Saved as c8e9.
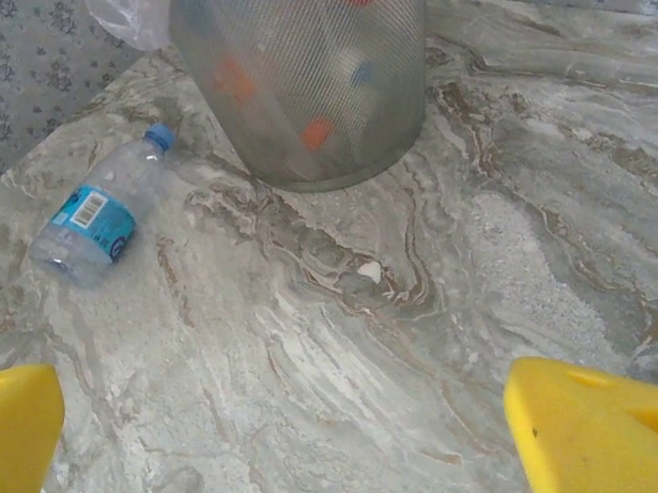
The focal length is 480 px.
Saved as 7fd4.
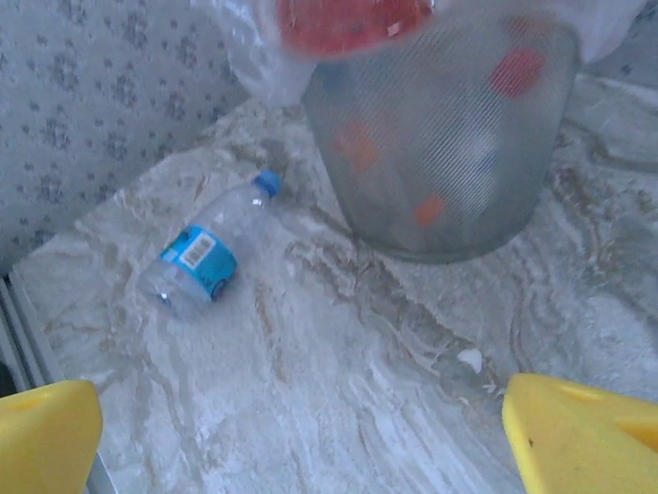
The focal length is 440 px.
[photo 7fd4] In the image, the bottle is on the left.
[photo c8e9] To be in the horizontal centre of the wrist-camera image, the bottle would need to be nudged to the right.
